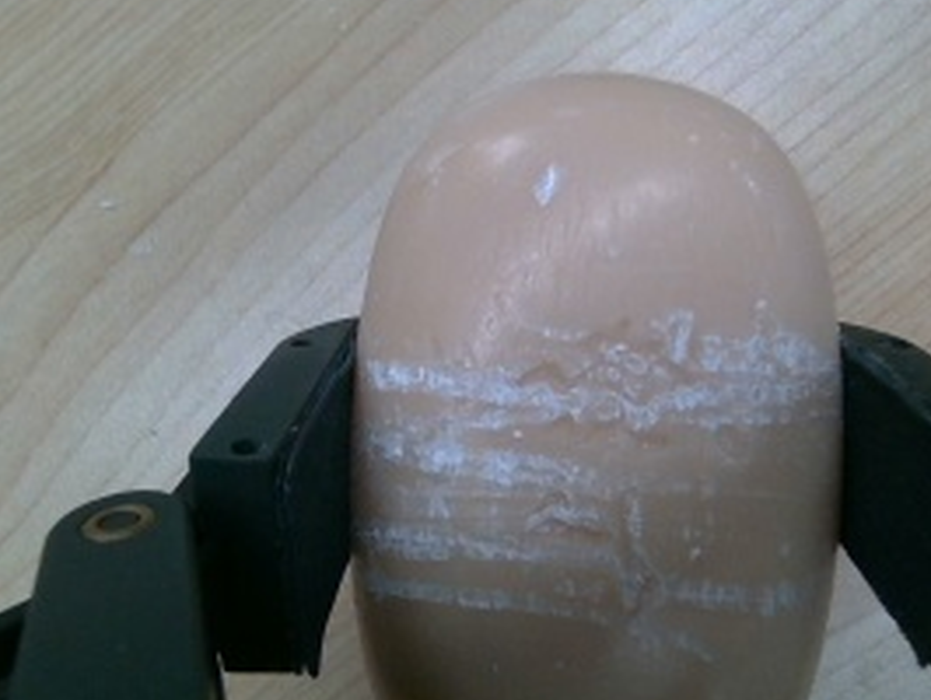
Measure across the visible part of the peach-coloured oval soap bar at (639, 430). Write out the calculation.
Actual size ≈ 5.1 cm
Edge pixels: (355, 430), (838, 430)
Size in the image = 838 - 355 = 483 px
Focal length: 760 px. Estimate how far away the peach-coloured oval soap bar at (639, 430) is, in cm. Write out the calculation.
Distance = focal length × actual size / size in the image = 760 × 5.1 / 483 = 8.0 cm
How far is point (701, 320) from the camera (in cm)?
7.4
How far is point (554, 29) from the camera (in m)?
0.133
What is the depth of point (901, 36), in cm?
12.9
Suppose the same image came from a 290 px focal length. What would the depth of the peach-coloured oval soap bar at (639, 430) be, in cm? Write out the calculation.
Distance = focal length × actual size / size in the image = 290 × 5.1 / 483 = 3.1 cm
